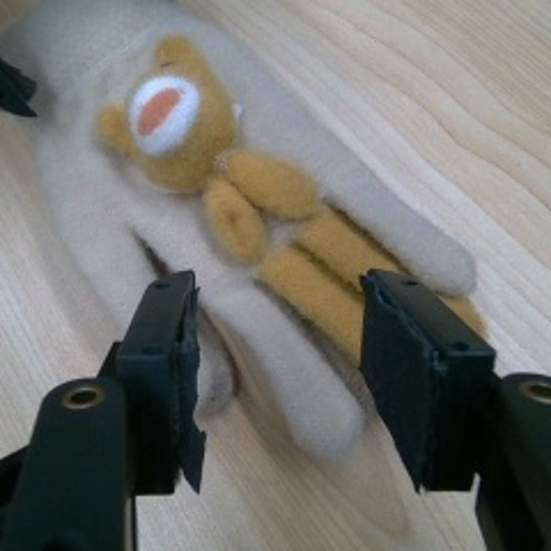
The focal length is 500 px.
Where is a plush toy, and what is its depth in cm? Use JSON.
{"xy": [173, 132], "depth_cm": 14.3}
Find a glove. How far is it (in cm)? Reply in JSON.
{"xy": [86, 42], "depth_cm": 17.4}
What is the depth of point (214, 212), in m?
0.154
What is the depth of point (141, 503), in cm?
15.8
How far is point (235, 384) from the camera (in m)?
0.167
